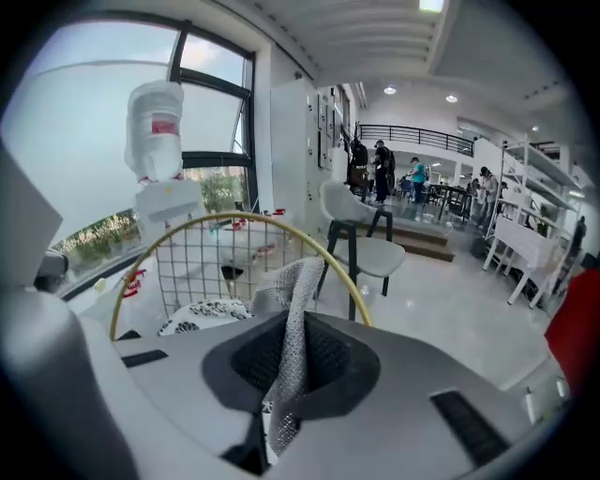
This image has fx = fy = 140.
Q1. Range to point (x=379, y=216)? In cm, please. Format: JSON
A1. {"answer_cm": 89.2}

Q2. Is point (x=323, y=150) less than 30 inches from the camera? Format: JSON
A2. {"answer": false}

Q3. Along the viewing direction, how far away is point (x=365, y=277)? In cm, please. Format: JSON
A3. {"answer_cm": 120.1}

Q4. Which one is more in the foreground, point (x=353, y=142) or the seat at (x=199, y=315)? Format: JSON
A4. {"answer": "seat at (x=199, y=315)"}

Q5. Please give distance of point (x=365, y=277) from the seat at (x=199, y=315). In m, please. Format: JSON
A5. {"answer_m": 1.266}

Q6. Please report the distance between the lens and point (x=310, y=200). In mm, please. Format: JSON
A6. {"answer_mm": 1483}

